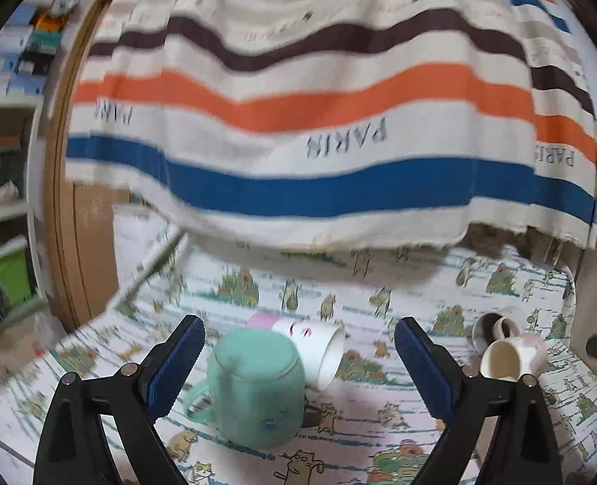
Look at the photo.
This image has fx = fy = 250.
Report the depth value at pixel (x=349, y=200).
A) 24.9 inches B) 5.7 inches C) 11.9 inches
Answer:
C
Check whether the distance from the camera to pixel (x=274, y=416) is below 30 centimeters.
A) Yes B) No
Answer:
A
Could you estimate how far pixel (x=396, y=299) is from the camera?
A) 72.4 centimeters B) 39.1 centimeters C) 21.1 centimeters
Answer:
B
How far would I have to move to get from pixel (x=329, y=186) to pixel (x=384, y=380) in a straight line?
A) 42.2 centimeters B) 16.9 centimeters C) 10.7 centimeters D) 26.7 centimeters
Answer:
D
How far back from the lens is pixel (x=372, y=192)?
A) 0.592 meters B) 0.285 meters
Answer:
B
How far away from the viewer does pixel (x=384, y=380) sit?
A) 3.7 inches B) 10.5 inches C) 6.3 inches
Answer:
B
